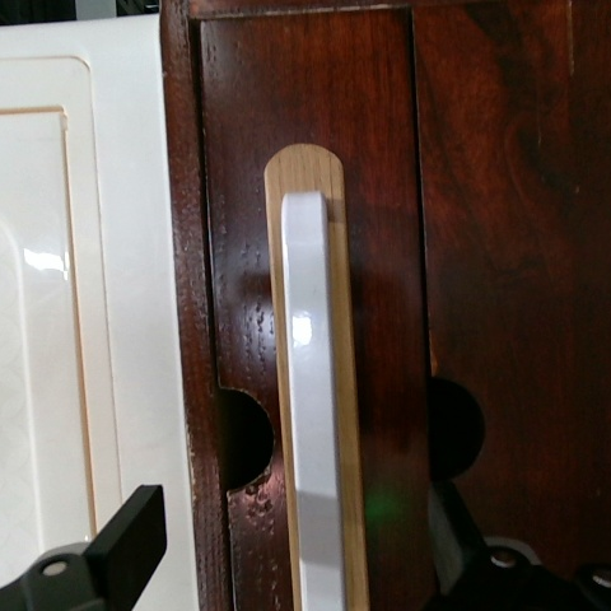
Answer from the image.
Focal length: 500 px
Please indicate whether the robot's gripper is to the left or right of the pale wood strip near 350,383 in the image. Left.
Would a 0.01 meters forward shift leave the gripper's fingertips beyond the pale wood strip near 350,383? No.
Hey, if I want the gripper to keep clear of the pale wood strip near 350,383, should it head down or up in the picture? Down.
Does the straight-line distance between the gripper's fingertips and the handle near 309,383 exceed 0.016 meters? Yes.
